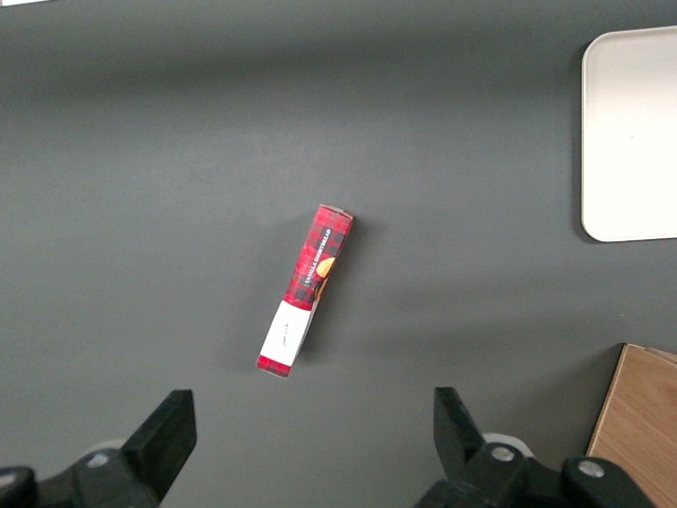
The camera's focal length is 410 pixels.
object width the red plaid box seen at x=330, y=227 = 0.042 m
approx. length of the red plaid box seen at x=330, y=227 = 0.219 m
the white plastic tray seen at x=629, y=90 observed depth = 0.523 m
